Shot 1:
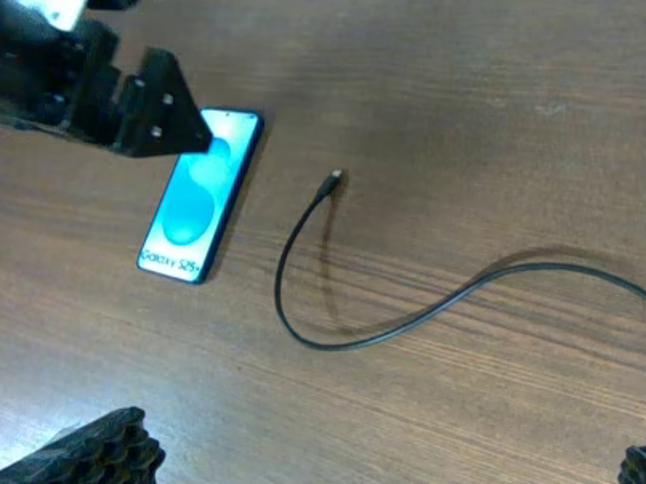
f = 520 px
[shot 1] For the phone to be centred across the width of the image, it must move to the right.
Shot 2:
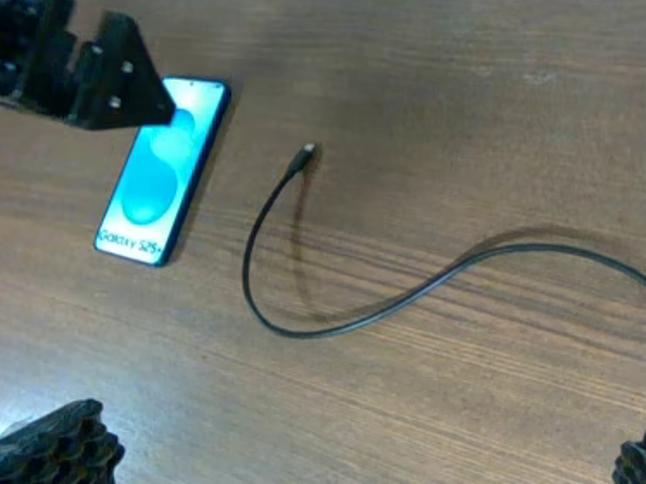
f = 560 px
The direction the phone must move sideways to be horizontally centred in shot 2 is right.
